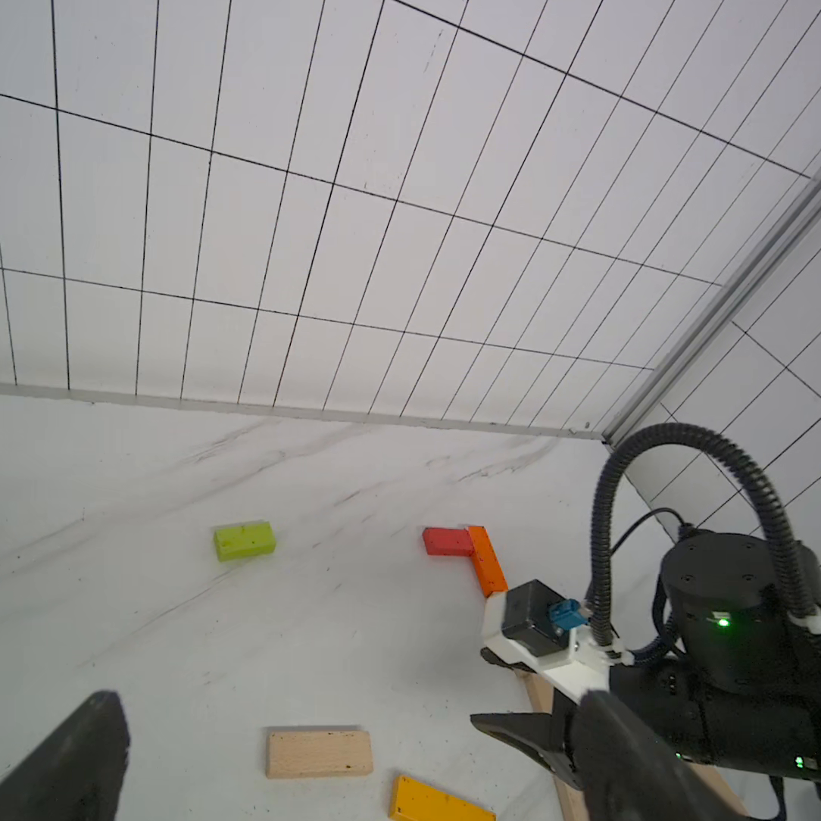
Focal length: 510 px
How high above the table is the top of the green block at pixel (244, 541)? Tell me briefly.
Its top is 1.6 centimetres up.

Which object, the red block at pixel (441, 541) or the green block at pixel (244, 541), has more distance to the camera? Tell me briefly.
The red block is the more distant one.

